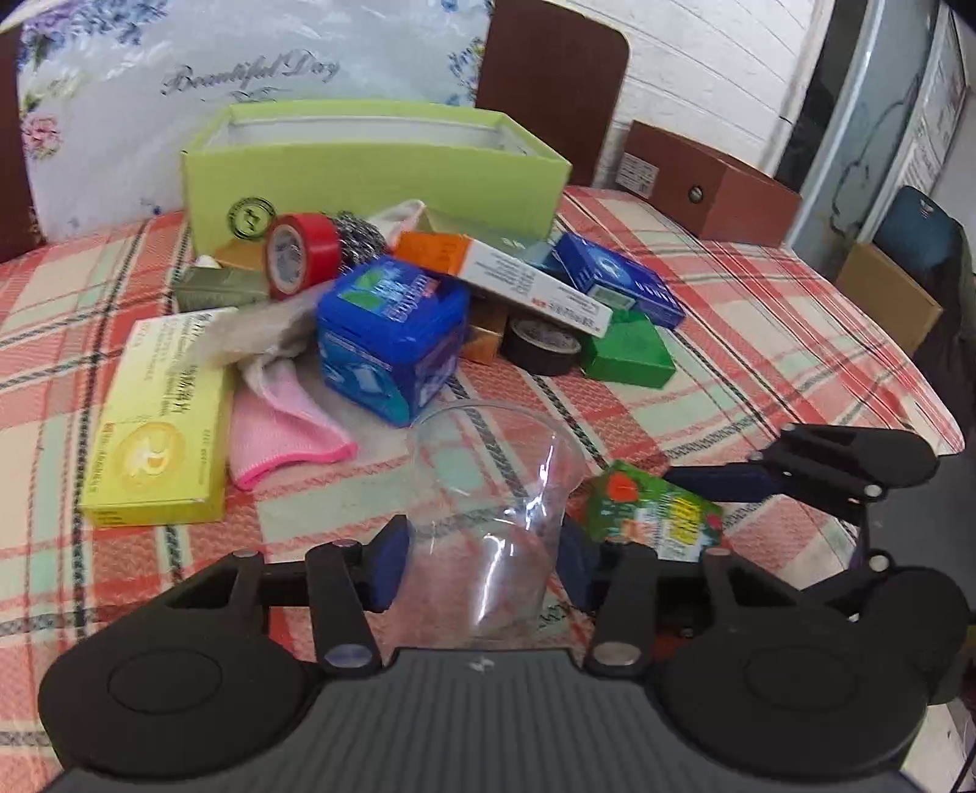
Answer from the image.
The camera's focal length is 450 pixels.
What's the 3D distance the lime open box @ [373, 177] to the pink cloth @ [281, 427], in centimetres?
About 18.4 centimetres, straight-line.
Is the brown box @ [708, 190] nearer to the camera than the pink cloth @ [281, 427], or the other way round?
The pink cloth, it seems.
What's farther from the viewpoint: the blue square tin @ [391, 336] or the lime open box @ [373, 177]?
It would be the lime open box.
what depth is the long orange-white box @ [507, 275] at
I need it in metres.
Its depth is about 0.209 metres.
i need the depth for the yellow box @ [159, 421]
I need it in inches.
6.4 inches from the camera.
